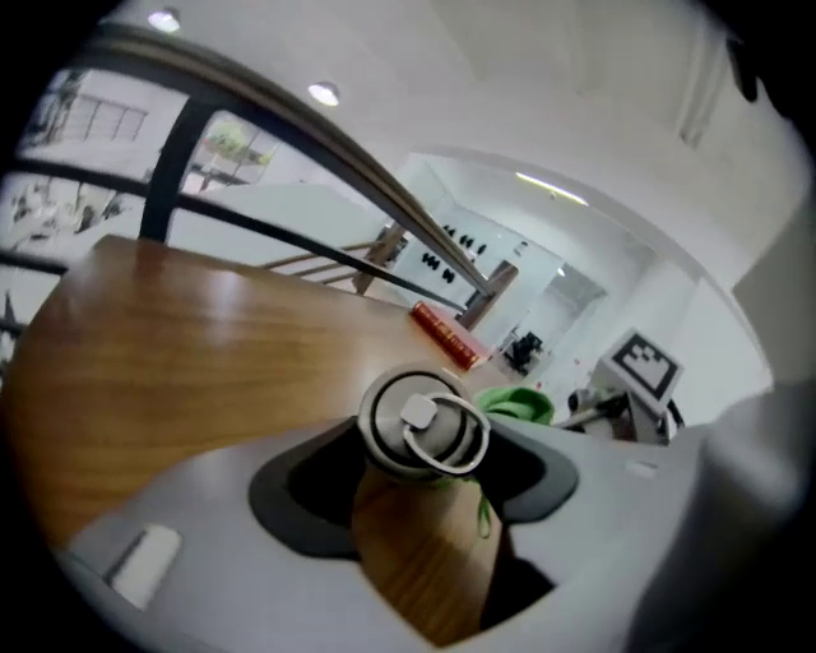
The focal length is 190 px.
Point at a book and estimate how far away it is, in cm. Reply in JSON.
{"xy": [457, 341], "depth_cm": 52.8}
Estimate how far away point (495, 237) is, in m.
3.197
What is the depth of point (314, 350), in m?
0.227
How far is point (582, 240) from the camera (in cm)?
235.9
